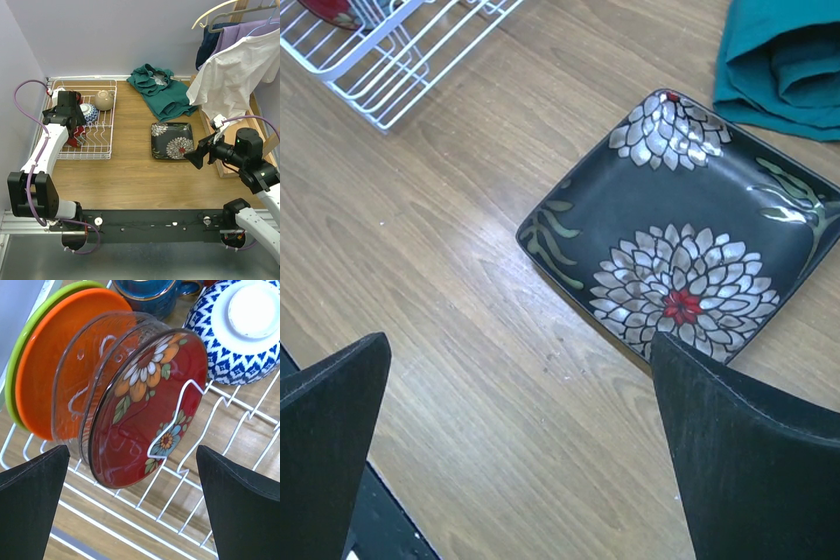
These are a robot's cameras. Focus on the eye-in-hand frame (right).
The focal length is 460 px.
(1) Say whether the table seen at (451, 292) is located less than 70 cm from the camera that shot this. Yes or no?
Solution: Yes
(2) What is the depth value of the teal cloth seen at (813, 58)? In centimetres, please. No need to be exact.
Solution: 38
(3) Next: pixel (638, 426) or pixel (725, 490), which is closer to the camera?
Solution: pixel (725, 490)
